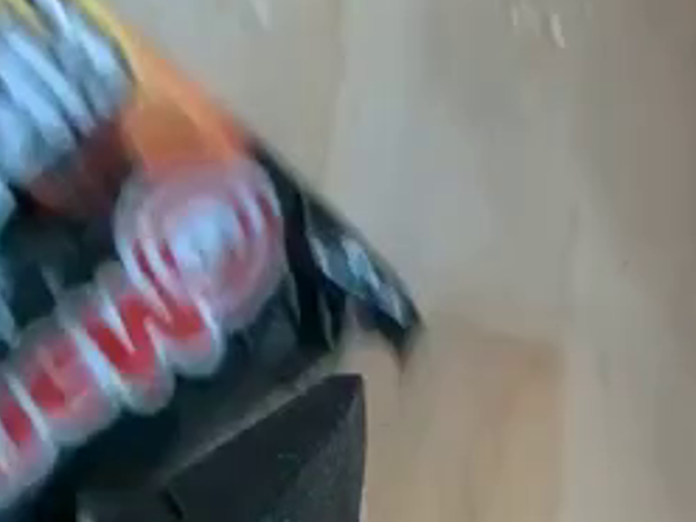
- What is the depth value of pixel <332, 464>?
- 9.2 centimetres
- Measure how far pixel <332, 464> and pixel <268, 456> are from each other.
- 0.8 centimetres
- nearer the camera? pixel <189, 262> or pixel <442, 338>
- pixel <189, 262>
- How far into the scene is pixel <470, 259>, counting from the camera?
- 15.6 centimetres
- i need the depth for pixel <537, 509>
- 14.8 centimetres
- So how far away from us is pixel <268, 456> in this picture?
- 8.6 centimetres
